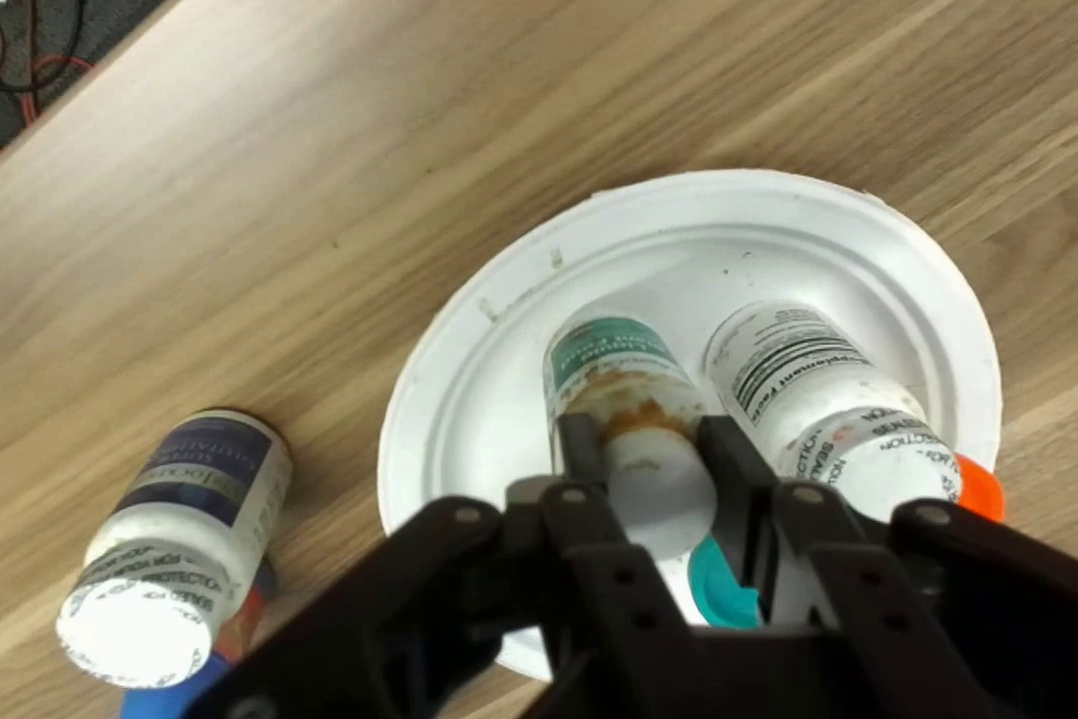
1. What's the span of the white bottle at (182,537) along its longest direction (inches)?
3.5
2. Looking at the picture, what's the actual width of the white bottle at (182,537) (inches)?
1.7
